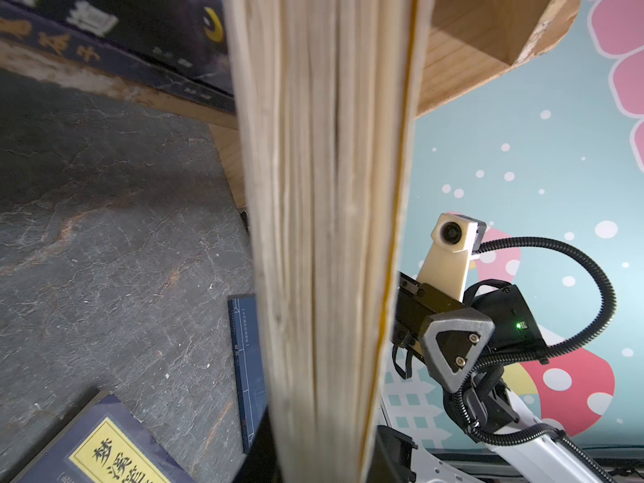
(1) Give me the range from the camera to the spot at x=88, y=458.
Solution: about 216 millimeters
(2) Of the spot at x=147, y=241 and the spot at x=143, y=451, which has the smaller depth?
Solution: the spot at x=143, y=451
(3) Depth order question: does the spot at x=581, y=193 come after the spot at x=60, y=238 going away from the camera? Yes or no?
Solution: yes
